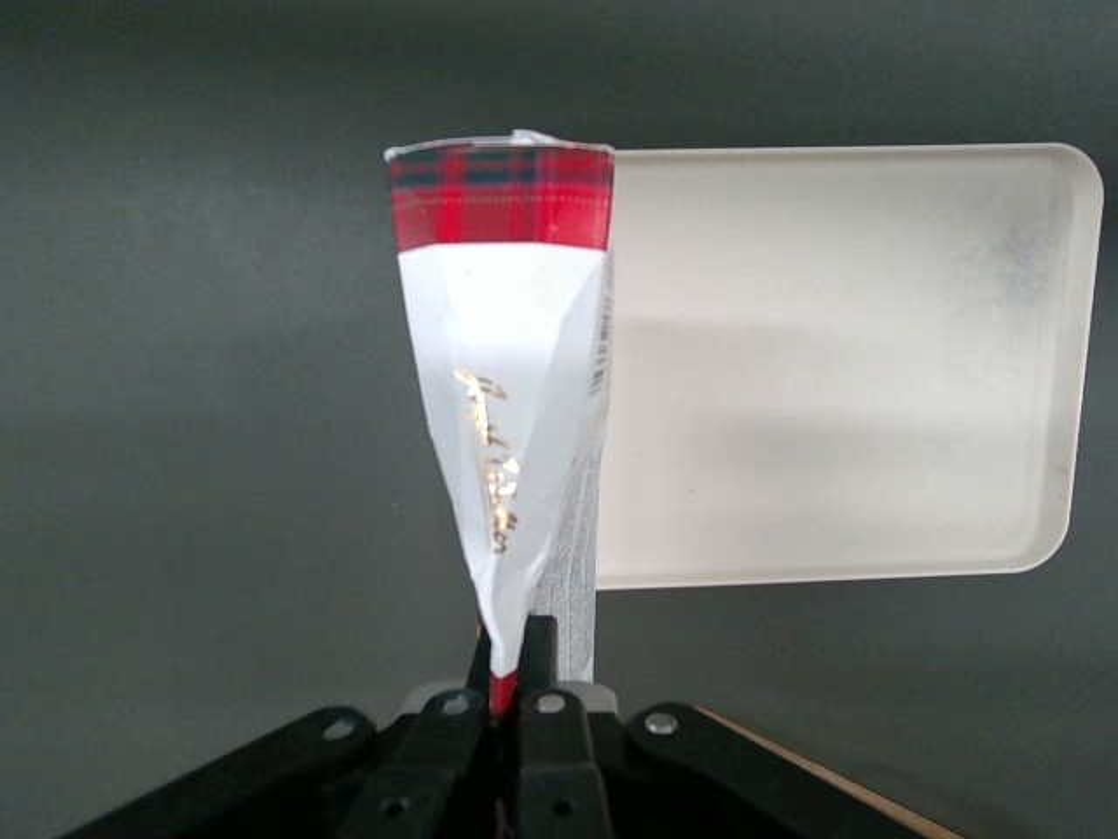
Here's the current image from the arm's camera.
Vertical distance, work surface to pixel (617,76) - 0.0 cm
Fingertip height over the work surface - 26.6 cm
